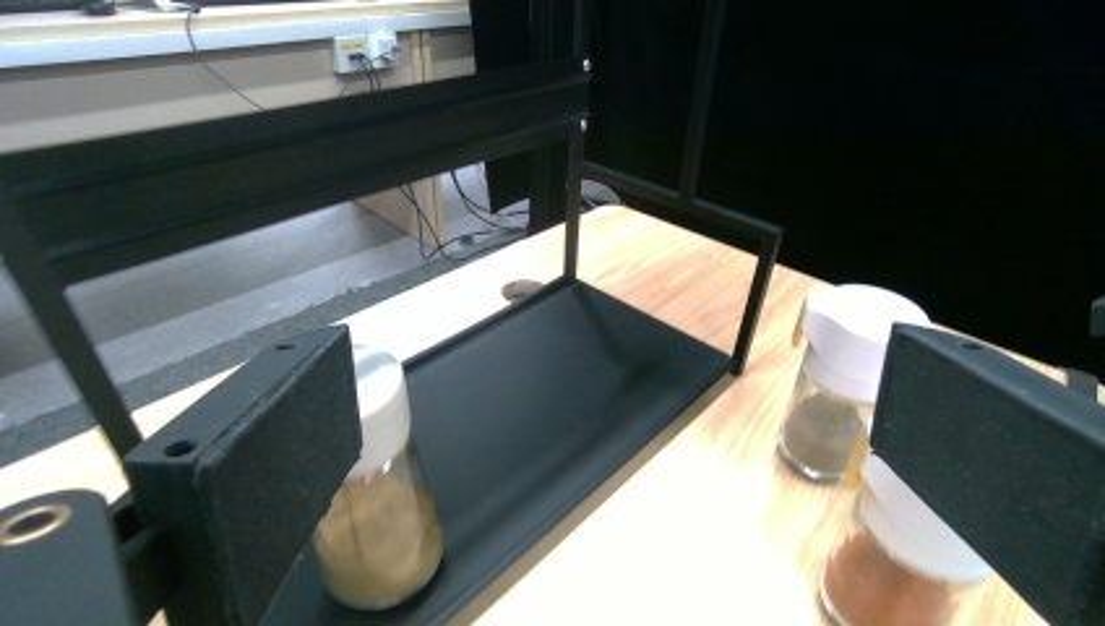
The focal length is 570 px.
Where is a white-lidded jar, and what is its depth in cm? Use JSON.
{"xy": [853, 314], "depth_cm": 32.6}
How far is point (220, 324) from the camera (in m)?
1.639
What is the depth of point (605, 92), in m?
1.108
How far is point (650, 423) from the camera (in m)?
0.416
